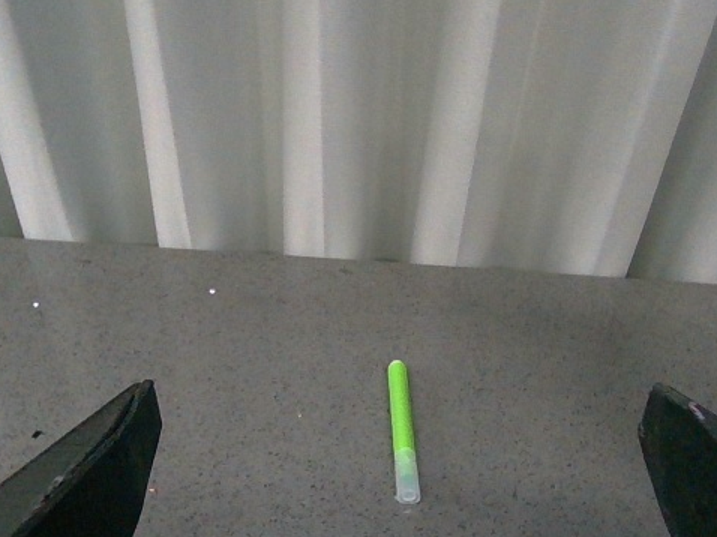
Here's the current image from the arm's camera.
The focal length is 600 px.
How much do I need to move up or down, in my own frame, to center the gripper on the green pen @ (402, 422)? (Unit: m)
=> Down 0.249 m.
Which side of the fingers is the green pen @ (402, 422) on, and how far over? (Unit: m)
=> Right 0.039 m.
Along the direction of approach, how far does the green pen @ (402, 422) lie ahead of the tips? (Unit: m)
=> 0.262 m.
